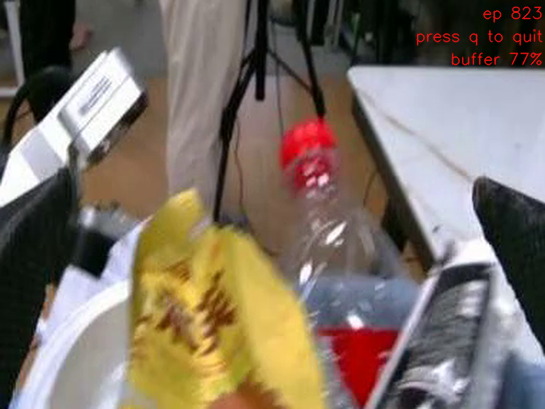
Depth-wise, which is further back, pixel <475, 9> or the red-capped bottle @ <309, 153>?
pixel <475, 9>
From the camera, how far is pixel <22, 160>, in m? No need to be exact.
0.2 m
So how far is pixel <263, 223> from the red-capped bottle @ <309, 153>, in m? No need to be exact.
1.6 m
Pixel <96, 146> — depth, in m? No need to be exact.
0.2 m
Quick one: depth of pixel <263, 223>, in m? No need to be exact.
1.8 m
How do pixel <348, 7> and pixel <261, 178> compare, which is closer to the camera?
pixel <261, 178>
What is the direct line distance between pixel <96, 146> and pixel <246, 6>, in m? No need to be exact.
1.1 m
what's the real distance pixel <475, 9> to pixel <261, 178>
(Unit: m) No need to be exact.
0.9 m
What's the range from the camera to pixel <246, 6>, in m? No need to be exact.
1.2 m
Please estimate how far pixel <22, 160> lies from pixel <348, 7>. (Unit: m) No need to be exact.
3.1 m
